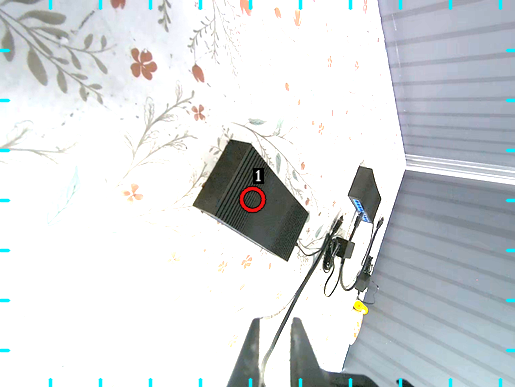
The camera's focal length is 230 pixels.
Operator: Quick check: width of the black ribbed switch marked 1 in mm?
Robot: Approximately 65 mm.
